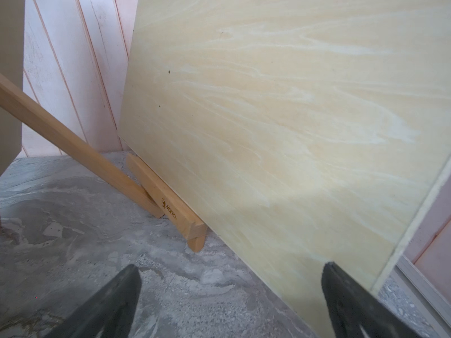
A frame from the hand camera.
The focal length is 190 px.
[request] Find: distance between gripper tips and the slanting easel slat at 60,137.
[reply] 20.9 centimetres from the fingertips.
